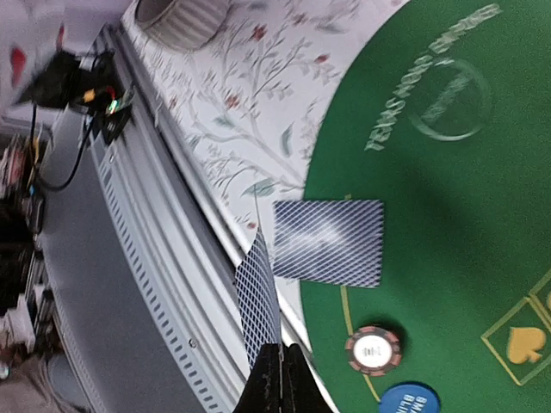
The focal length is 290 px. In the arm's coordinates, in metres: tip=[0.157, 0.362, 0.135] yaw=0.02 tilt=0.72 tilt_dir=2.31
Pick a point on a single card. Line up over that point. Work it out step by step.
Single card: at (259, 292)
Going straight down, the gripper lands at: (364, 289)
Offset right in the picture ≈ -0.018 m
Offset up in the picture ≈ 0.018 m
Picture right, in the arm's axes = (cos(yaw), sin(yaw)) = (cos(0.02), sin(0.02)) = (1.000, 0.020)
Picture up, in the arm's axes = (-sin(yaw), cos(yaw)) = (-0.020, 1.000)
Move = offset right · picture right + offset up · picture up = -0.018 · (1.000, 0.020) + 0.018 · (-0.020, 1.000) = (-0.018, 0.018) m
New position = tip + move = (0.157, 0.362) + (-0.018, 0.018) = (0.139, 0.380) m
Distance to move = √((-0.018)² + 0.018²) = 0.025 m
Lined up already (within 0.02 m)? 0.025 ≥ 0.02, so no
